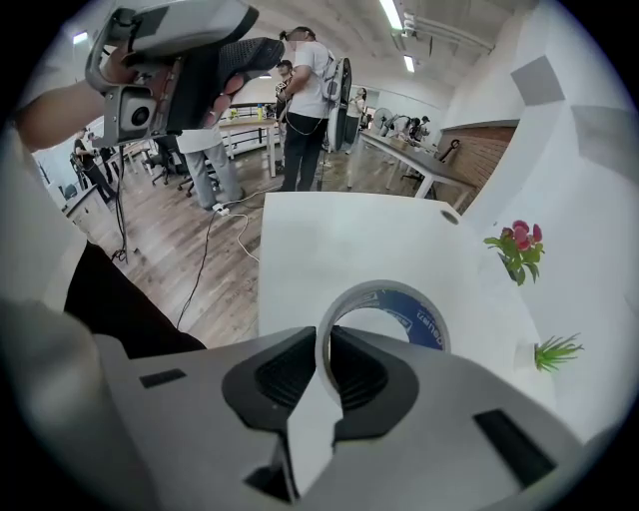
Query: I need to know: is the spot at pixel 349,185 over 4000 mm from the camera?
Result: no
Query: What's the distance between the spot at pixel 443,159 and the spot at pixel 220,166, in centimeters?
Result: Roughly 352.4 cm in a straight line.
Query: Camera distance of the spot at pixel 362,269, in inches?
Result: About 8.7 in.
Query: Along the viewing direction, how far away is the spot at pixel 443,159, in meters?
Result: 2.119 m or so.
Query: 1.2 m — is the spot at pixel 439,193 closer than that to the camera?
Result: no
